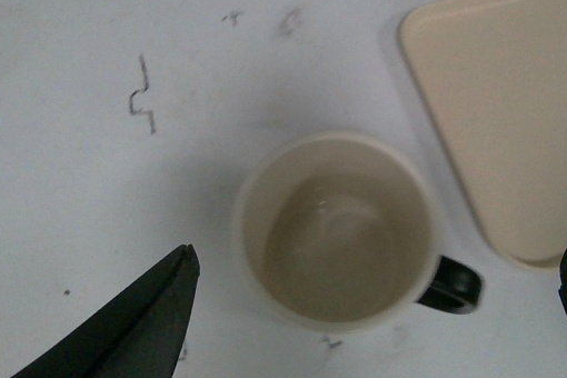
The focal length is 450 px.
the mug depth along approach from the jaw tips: 14 centimetres.
